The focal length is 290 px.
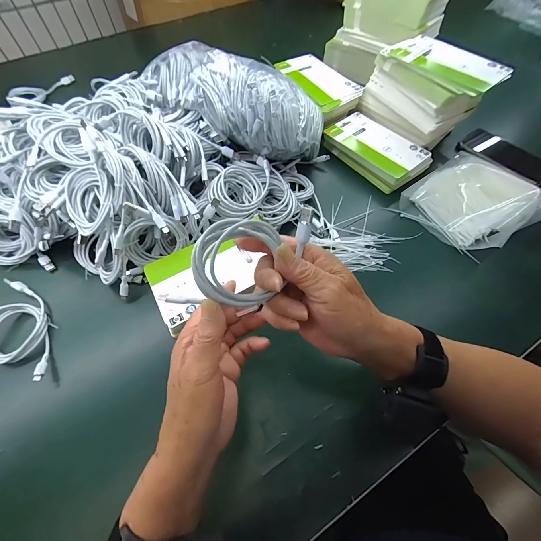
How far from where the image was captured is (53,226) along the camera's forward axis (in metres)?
0.432

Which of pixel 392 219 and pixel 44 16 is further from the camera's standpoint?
pixel 44 16

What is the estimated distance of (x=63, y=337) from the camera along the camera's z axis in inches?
16.05

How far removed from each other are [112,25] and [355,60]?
1.131 meters

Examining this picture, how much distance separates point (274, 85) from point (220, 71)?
0.101 m

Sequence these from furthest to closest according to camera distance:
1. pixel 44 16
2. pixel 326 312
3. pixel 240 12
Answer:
pixel 44 16, pixel 240 12, pixel 326 312

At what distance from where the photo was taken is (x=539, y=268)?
46.3 centimetres

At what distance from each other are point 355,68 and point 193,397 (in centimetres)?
78.0

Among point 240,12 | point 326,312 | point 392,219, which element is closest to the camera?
point 326,312

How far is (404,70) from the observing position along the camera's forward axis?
1.719 ft

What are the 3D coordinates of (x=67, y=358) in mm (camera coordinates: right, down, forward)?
(-276, 120, 400)

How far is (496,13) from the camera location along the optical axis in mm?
916

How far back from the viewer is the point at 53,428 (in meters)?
0.363

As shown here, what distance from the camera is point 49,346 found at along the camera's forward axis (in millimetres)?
397

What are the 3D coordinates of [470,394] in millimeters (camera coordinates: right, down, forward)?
(193, 119, 282)

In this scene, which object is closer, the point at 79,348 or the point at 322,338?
the point at 322,338

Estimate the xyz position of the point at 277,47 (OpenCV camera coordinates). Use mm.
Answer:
(20, -610, 802)

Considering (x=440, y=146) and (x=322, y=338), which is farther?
(x=440, y=146)

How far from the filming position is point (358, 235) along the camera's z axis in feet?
1.581

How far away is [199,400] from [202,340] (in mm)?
46

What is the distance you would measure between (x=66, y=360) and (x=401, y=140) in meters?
0.656

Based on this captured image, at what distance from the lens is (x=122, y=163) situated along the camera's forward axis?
0.377 metres

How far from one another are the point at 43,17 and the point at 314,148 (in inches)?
51.73
